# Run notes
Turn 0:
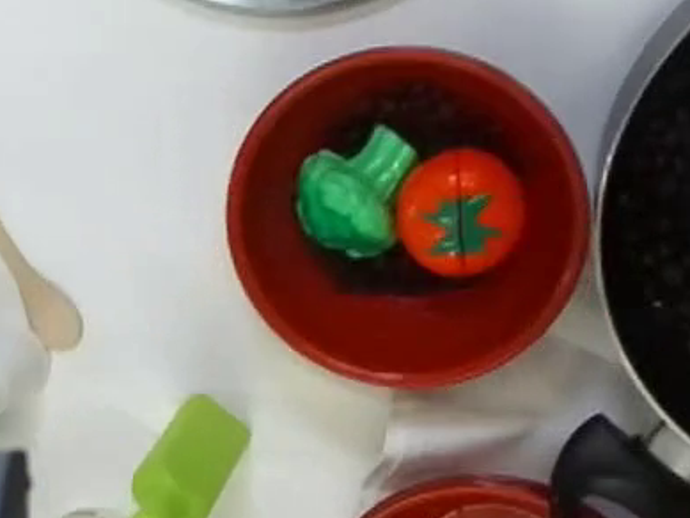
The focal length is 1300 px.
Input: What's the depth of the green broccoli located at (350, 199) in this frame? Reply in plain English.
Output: About 62.3 cm.
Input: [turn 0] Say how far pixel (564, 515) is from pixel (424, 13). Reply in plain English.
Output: Best guess: 24.3 cm.
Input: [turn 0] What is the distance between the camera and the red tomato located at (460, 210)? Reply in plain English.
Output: Roughly 60.5 cm from the viewpoint.
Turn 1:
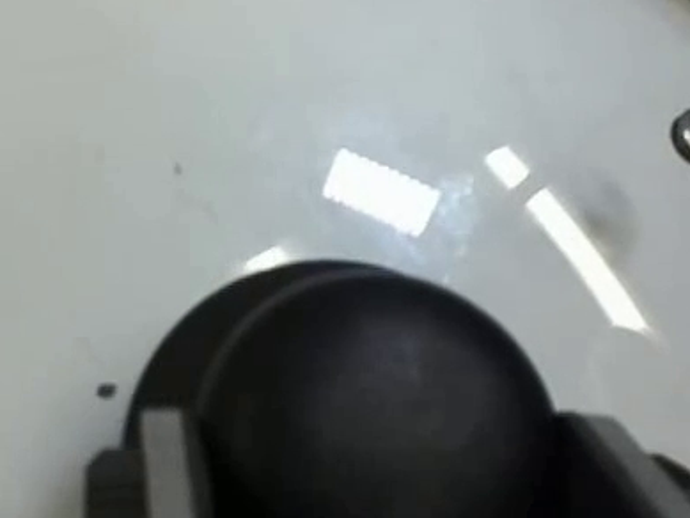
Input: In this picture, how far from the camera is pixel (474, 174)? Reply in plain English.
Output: Looks like 23.4 cm.
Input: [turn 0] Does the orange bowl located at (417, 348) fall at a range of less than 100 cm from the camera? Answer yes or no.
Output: Yes
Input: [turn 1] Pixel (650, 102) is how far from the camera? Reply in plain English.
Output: It's 24.6 cm away.
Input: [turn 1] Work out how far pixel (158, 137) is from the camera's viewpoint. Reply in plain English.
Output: 22.2 cm from the camera.
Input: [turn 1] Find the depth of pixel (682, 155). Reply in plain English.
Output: Its depth is about 24.4 cm.
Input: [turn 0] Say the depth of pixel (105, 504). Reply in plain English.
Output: I'd say 75.8 cm.
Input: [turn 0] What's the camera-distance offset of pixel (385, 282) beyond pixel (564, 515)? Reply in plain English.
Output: My estimate is 9.4 cm.
